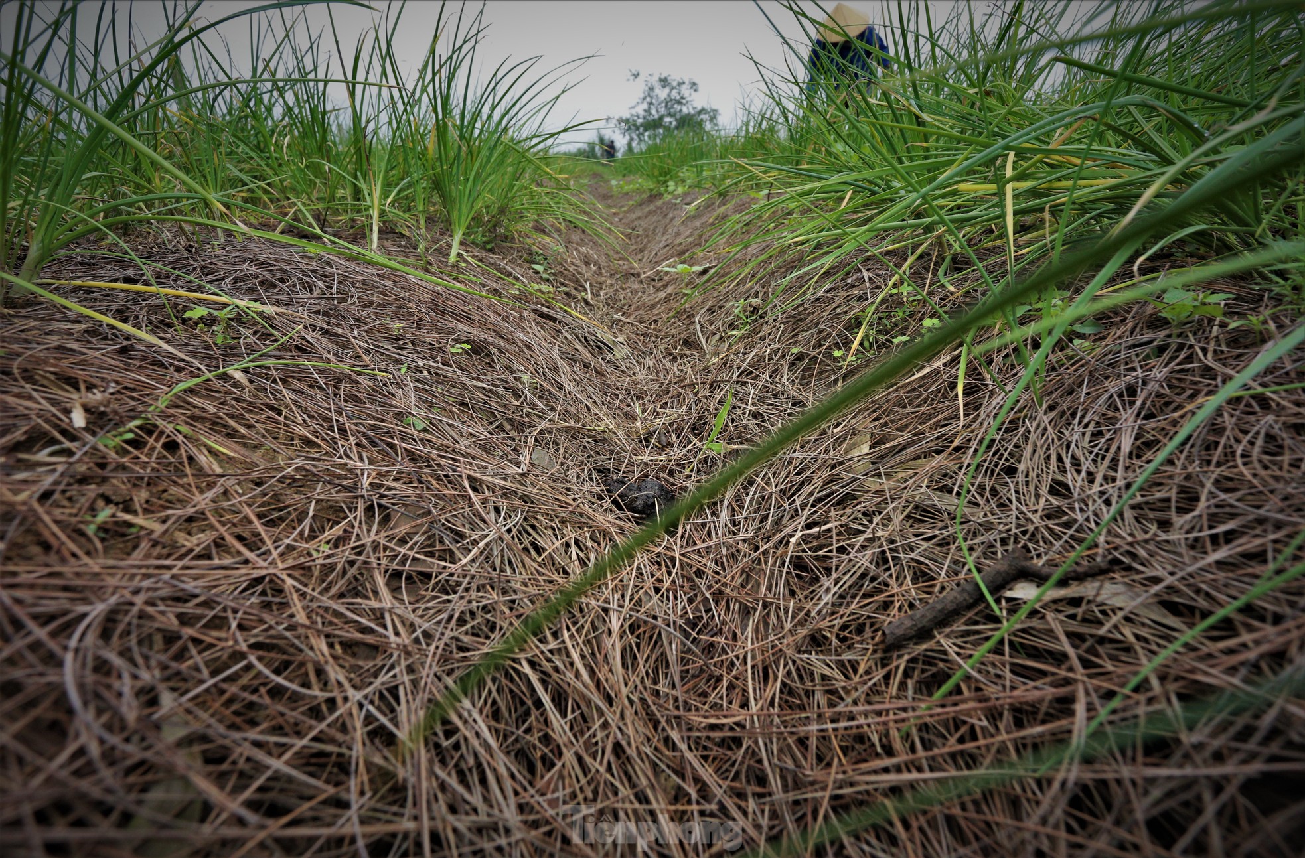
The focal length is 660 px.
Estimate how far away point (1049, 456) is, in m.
1.941
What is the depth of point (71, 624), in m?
1.393
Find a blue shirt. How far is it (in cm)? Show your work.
Pixel: (847, 58)
Edges: (806, 68), (887, 47)
Apparent size = √((887 - 806)² + (68 - 47)²) = 84 px
Physical size ≈ 46.0 cm
Depth = focal length · physical size / apparent size = 660 · 46.0 / 84 = 361.4 cm
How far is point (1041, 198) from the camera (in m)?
2.553
